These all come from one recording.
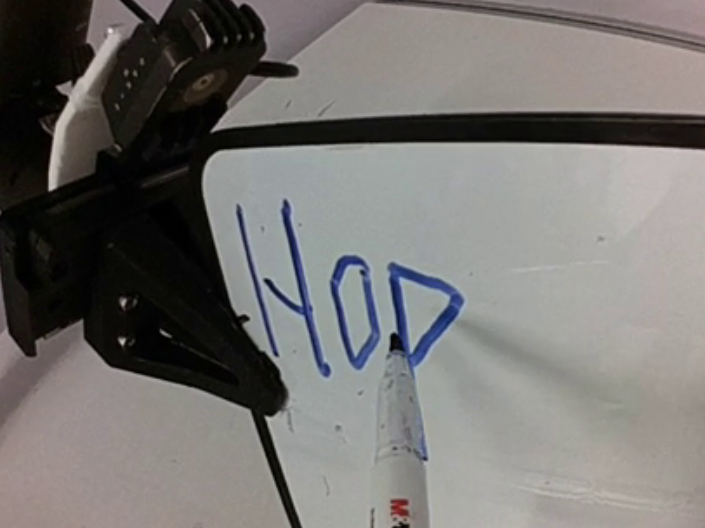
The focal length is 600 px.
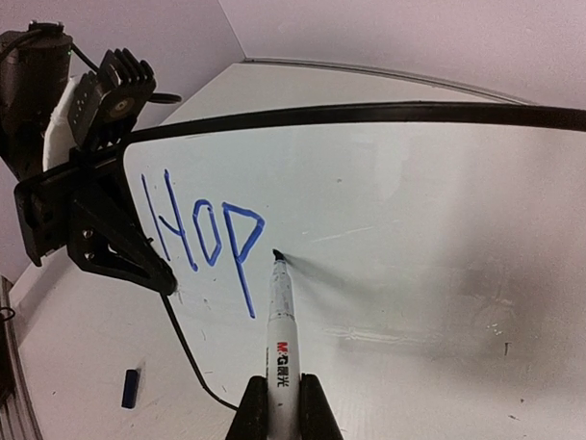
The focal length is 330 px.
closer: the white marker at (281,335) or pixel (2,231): The white marker at (281,335)
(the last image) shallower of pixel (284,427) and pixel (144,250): Pixel (284,427)
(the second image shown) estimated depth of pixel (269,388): 84 millimeters
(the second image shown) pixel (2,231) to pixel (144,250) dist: 574 millimeters
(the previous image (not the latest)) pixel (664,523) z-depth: 125 millimeters
